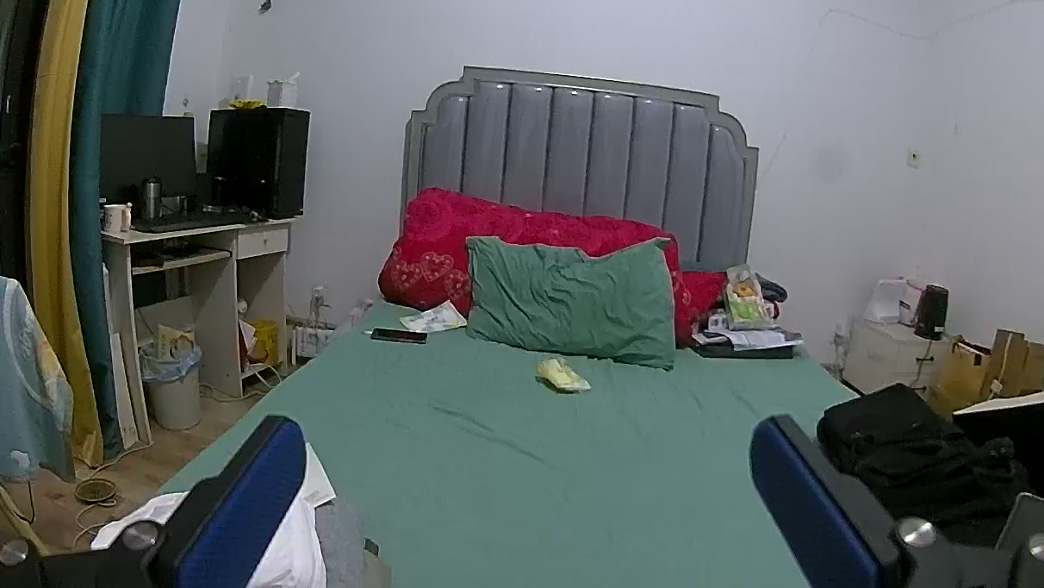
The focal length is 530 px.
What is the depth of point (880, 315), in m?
2.272
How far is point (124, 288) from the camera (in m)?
1.330
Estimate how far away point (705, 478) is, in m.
0.906
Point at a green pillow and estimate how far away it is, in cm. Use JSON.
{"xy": [537, 297], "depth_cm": 164.0}
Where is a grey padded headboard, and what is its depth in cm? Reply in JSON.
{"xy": [528, 138], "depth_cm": 219.4}
